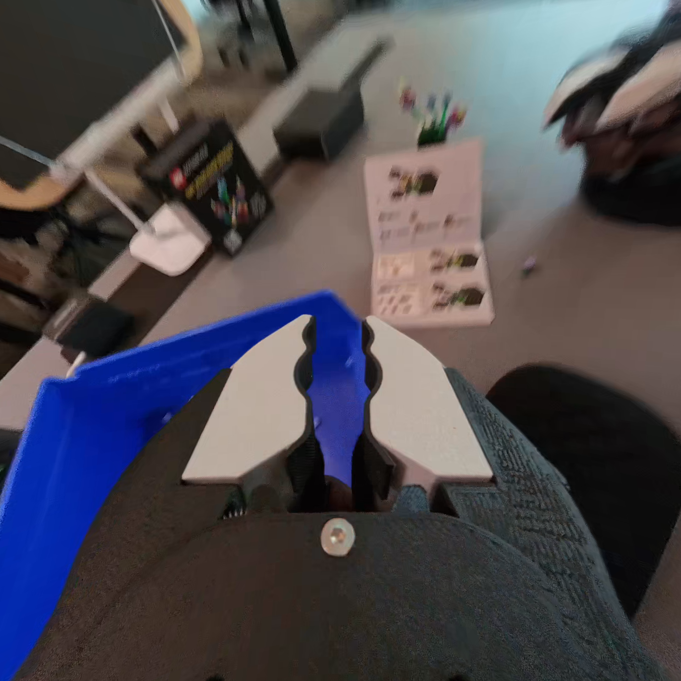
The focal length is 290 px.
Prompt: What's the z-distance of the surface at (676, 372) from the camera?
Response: 22.5 cm

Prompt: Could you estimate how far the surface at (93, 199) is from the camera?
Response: 220.8 cm

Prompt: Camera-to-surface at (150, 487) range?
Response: 6.1 cm

